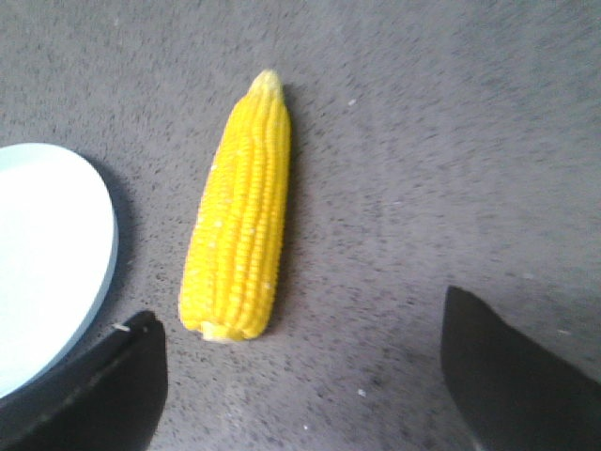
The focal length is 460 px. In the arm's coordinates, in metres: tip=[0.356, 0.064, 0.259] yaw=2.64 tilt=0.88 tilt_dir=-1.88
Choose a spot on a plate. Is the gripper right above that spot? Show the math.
Plate: pixel (59, 234)
Spot straight below the gripper: (373, 406)
Gap right in the picture ~ -0.208 m
Gap up in the picture ~ 0.119 m
Picture right, in the arm's axes = (cos(yaw), sin(yaw)) = (cos(2.64), sin(2.64)) = (-0.877, 0.481)
Picture up, in the arm's axes = (-sin(yaw), cos(yaw)) = (-0.481, -0.877)
Move = gap right * picture right + gap up * picture up = -0.208 * (-0.877, 0.481) + 0.119 * (-0.481, -0.877) = (0.125, -0.204) m
New position = tip + move = (0.356, 0.064) + (0.125, -0.204) = (0.481, -0.140) m
Distance to move = sqrt(0.125**2 + (-0.204)**2) = 0.239 m
Lined up (within 0.02 m)? 0.239 >= 0.02, so no
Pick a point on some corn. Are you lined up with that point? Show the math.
Corn: pixel (230, 272)
Spot straight below the gripper: (373, 406)
Gap right in the picture ~ -0.062 m
Gap up in the picture ~ 0.062 m
Picture right, in the arm's axes = (cos(yaw), sin(yaw)) = (cos(2.64), sin(2.64)) = (-0.877, 0.481)
Picture up, in the arm's axes = (-sin(yaw), cos(yaw)) = (-0.481, -0.877)
Move = gap right * picture right + gap up * picture up = -0.062 * (-0.877, 0.481) + 0.062 * (-0.481, -0.877) = (0.025, -0.084) m
New position = tip + move = (0.356, 0.064) + (0.025, -0.084) = (0.381, -0.020) m
Distance to move = sqrt(0.025**2 + (-0.084)**2) = 0.088 m
Lined up (within 0.02 m)? 0.088 >= 0.02, so no
